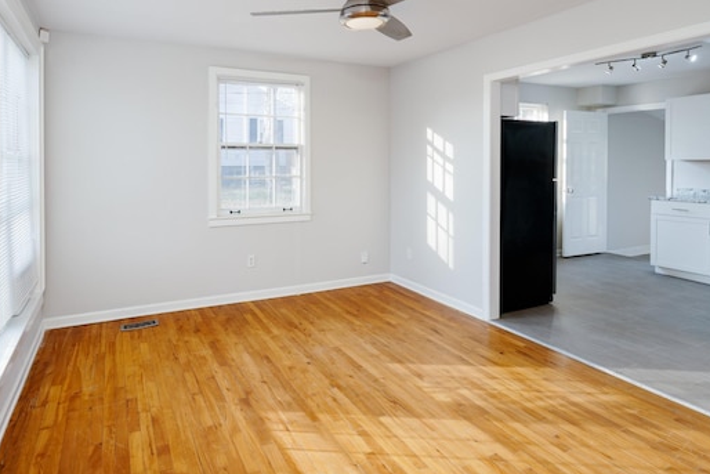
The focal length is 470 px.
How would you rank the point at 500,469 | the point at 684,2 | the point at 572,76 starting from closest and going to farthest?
the point at 500,469 → the point at 684,2 → the point at 572,76

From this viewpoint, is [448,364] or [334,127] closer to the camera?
[448,364]

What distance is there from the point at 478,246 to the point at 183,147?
10.1ft

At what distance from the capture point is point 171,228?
15.2ft

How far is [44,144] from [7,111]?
1225 millimetres

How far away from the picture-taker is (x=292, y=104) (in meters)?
5.26

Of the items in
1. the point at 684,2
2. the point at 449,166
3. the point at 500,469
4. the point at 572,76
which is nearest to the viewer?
the point at 500,469

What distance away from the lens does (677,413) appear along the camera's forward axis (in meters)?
2.88

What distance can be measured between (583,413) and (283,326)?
2474 millimetres

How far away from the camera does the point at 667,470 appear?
2.33 m

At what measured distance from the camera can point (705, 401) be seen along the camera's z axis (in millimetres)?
3022

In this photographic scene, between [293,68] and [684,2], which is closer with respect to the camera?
[684,2]

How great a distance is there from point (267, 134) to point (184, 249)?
1.53 m

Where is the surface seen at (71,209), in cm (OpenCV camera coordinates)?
(-257, -25, 413)

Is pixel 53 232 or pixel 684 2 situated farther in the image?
pixel 53 232

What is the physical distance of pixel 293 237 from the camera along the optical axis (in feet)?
17.6

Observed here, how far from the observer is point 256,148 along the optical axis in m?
5.07

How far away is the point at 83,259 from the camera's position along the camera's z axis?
4217mm

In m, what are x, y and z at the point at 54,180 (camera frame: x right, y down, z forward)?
(-2.67, -0.50, 4.03)

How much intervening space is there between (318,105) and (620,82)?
15.7 feet

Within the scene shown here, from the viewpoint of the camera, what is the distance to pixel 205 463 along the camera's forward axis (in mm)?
2275

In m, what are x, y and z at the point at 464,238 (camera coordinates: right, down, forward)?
(1.09, 0.01, 4.81)

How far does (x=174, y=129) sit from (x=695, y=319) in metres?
5.29
